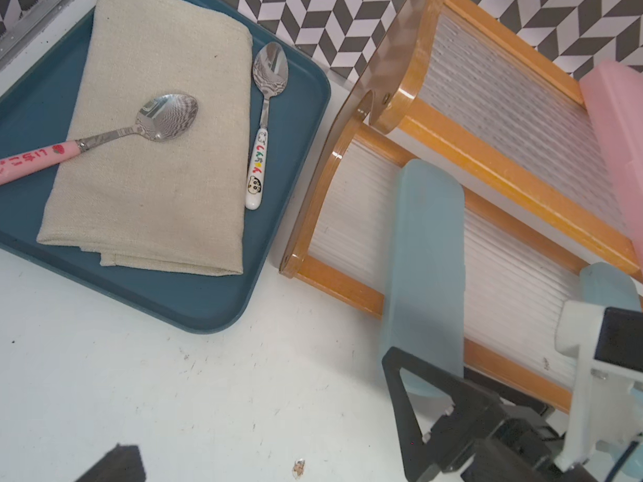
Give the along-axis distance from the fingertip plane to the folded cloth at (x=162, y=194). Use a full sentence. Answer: To be level with the folded cloth at (x=162, y=194), the gripper must still advance 0.225 metres.
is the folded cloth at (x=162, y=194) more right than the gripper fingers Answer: Nope.
